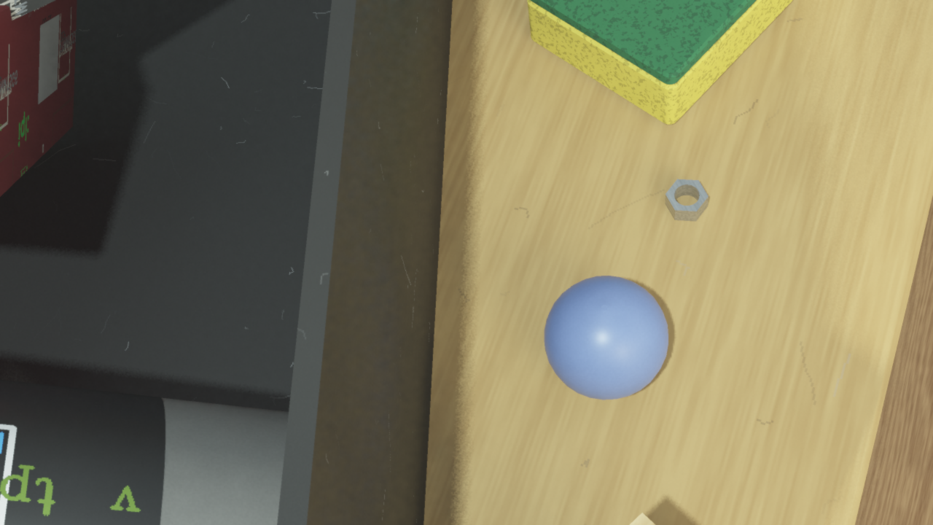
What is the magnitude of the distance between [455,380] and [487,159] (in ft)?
0.293

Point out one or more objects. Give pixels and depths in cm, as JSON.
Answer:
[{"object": "ball", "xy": [606, 337], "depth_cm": 48.6}]

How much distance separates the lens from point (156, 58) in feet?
1.986

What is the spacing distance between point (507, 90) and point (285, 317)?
0.399ft

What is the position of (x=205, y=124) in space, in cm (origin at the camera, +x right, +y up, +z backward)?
(-9.7, 5.1, -58.7)

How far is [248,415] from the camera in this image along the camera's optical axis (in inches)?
16.81

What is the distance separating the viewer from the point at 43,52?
0.523 metres

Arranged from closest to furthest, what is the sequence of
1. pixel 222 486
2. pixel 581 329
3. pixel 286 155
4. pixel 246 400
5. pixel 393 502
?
pixel 222 486
pixel 393 502
pixel 581 329
pixel 246 400
pixel 286 155

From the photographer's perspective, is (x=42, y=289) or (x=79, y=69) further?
(x=79, y=69)

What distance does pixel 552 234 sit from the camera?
551 mm

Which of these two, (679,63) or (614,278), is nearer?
(614,278)

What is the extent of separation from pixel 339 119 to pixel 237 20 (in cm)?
25.1

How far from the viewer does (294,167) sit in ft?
1.880

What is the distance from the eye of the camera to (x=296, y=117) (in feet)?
1.918

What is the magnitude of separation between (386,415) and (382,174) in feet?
0.215

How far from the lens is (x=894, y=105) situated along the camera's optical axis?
0.565 meters

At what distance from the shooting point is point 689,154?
1.846 feet

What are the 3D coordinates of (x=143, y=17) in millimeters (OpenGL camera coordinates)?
(-126, 96, -616)
